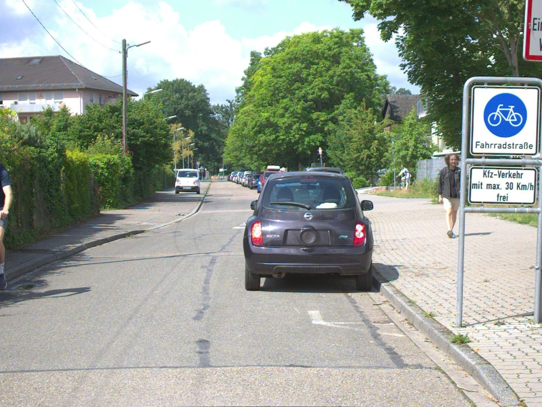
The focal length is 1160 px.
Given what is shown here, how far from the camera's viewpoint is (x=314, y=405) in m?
7.37

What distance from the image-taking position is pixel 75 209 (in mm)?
33052

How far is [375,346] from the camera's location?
994cm

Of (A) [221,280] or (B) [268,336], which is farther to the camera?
(A) [221,280]

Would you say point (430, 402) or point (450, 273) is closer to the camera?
point (430, 402)

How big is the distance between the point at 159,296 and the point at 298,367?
558 cm

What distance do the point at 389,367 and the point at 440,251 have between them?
11.4 meters

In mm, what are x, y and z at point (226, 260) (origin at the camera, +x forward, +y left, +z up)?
(20243, 782, -986)

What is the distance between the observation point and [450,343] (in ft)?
31.7

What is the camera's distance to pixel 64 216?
30734mm

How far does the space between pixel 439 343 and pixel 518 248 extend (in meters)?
10.1

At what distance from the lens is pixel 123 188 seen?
48.0 meters

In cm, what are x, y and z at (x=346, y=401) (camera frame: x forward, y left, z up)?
(753, -49, -127)

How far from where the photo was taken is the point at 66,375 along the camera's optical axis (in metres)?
8.52

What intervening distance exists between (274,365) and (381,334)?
2086 mm

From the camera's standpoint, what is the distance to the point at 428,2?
35491mm

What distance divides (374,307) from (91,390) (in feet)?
18.6

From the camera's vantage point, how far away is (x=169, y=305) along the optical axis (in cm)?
1327

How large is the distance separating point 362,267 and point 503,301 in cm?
259

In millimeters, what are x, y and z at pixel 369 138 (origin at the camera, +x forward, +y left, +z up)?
(79858, -6771, 4438)

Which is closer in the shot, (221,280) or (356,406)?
(356,406)

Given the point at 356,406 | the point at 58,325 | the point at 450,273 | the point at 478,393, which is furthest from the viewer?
the point at 450,273

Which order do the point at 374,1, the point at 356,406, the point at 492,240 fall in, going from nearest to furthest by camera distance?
the point at 356,406 < the point at 492,240 < the point at 374,1
